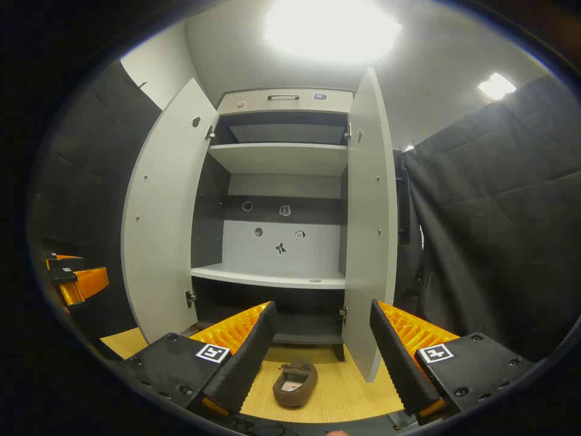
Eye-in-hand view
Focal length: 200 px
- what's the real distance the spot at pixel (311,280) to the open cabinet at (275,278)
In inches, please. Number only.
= 4.2
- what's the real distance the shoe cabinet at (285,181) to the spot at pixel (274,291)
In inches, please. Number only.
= 21.0
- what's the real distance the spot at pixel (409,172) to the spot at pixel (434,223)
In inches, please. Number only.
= 22.1
